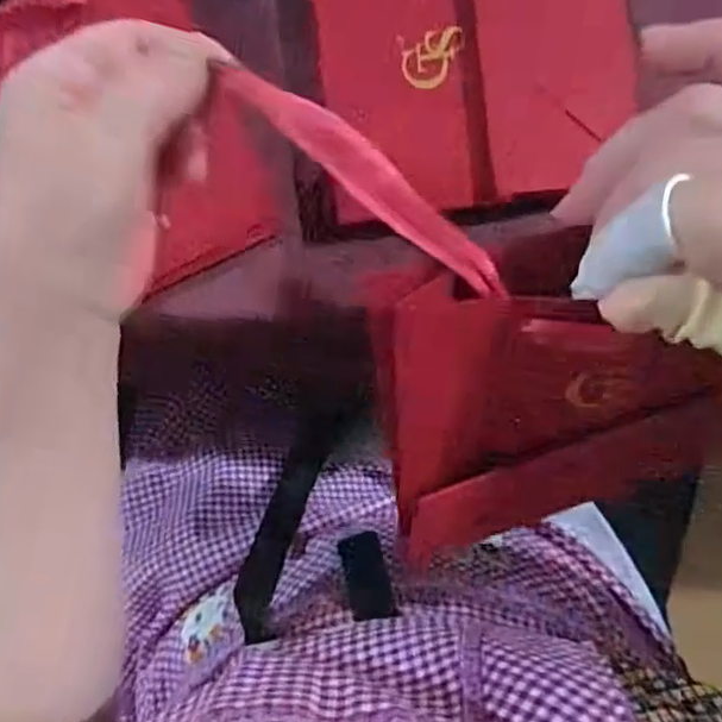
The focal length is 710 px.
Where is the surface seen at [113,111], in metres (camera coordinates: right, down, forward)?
(-0.083, -0.083, 0.239)

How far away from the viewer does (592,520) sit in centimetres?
49.0

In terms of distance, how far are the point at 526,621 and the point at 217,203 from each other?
0.890 feet

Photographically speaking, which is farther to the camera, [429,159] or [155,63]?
[429,159]

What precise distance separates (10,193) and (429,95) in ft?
0.619

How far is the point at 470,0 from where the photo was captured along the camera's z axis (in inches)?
12.91

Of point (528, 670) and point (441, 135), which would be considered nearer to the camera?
point (528, 670)

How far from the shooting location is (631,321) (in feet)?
0.623

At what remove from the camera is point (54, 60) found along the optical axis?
231 mm

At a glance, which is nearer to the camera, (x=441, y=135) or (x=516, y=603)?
(x=441, y=135)

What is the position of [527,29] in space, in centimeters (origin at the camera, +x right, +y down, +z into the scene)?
(7.4, -14.8, 32.5)

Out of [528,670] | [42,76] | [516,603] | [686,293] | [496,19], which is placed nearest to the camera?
[686,293]

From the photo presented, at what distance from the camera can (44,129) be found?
0.231m

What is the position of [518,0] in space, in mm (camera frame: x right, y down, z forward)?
(70, -161, 327)

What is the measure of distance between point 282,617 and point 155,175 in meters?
0.263

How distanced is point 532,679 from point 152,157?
0.770 ft

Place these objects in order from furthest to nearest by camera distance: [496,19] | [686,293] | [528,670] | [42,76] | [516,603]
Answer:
[516,603] → [496,19] → [528,670] → [42,76] → [686,293]

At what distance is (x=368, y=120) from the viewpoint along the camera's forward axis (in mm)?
335

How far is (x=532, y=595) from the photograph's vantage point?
405 mm

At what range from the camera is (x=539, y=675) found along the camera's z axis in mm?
265

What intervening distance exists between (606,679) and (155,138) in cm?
25.3

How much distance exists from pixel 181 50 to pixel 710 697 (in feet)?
0.992

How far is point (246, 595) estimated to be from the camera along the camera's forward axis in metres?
0.432
